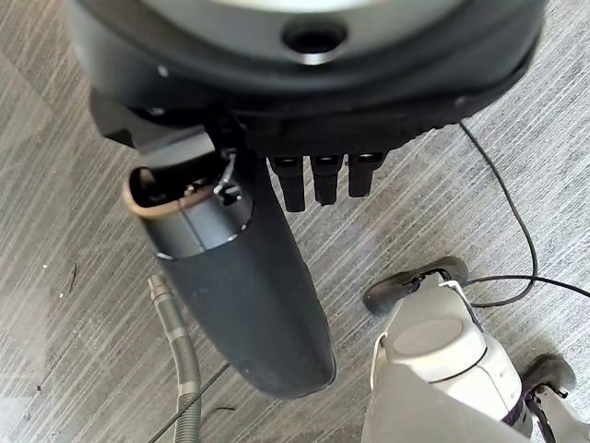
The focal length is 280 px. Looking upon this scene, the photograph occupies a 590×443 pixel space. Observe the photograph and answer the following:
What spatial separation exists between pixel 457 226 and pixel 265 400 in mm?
563

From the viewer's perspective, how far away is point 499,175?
501 millimetres

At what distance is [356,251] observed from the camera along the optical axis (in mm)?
573

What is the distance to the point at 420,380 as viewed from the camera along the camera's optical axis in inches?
7.81

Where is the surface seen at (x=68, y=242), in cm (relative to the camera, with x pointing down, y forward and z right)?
(3.5, 80.6, -66.1)

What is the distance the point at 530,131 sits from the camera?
48.6 centimetres

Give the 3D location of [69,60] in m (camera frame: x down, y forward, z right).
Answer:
(-0.488, 0.785, -0.648)

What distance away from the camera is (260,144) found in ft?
0.218

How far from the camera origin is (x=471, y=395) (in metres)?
0.209

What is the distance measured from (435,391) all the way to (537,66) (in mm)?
593

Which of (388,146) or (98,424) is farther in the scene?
(98,424)

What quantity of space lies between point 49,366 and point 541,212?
4.374 ft

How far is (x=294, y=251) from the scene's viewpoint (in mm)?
83

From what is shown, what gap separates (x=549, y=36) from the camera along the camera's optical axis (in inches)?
18.46

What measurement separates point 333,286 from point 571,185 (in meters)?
0.458

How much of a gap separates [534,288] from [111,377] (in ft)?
3.389

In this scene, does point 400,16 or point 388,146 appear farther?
point 388,146

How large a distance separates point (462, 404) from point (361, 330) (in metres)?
0.423

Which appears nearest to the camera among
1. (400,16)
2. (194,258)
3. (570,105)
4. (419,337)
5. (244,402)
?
(400,16)

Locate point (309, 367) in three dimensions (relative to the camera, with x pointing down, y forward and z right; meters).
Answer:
(0.043, 0.086, 0.005)

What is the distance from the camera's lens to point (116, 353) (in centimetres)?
76.4

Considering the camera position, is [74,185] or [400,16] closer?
[400,16]

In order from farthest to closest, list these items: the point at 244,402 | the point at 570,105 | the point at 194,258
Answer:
1. the point at 244,402
2. the point at 570,105
3. the point at 194,258
